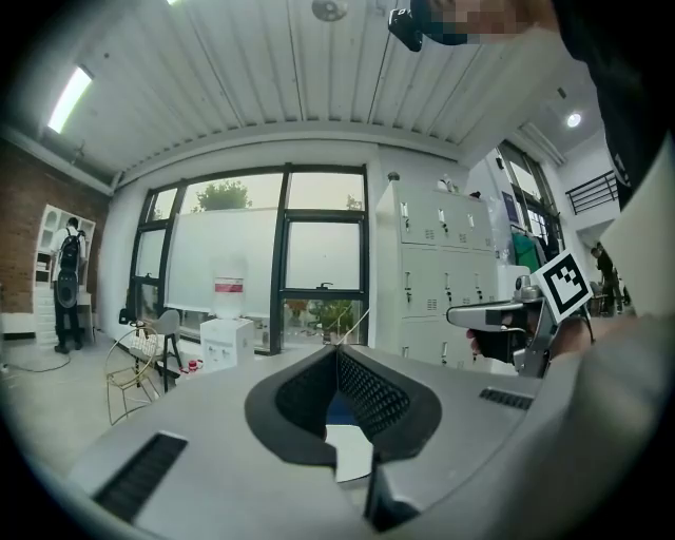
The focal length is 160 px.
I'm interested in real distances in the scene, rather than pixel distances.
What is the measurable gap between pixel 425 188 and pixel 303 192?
135.7 centimetres

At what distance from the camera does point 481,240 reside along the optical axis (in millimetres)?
1001

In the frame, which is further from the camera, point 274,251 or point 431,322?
point 274,251

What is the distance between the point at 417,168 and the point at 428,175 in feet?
0.550

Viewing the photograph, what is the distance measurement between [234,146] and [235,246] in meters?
1.233

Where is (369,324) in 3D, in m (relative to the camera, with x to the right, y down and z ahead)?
(0.342, 0.577, 1.550)

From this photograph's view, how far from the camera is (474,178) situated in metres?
1.573

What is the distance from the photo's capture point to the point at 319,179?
6.010 feet

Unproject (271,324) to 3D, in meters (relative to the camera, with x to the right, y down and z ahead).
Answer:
(-0.666, 0.587, 1.532)

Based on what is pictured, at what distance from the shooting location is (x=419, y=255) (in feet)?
3.123

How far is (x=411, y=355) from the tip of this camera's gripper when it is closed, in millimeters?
1038

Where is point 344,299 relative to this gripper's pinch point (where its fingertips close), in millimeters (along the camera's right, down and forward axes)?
(79, 274, 1529)

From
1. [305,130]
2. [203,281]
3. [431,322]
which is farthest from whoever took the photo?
[203,281]

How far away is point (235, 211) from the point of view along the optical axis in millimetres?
1736

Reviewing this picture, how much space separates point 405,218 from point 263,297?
1.560 m

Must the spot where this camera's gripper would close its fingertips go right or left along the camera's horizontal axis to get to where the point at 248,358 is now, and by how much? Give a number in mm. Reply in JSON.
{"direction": "left", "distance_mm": 680}

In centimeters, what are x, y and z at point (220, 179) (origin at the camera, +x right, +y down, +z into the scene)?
(-161.3, -123.6, 178.5)

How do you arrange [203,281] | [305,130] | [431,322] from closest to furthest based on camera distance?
[431,322]
[305,130]
[203,281]

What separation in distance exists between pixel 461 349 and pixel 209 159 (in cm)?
325.9

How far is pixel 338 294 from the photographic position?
1.639m

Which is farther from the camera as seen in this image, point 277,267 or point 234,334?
point 277,267

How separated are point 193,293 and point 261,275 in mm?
998

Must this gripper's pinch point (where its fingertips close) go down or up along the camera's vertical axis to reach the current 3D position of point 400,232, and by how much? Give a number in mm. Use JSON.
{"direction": "up", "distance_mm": 278}

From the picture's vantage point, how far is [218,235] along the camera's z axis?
5.545ft

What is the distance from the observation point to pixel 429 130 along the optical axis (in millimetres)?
1433

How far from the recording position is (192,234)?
1.674 metres

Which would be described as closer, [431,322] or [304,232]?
[431,322]
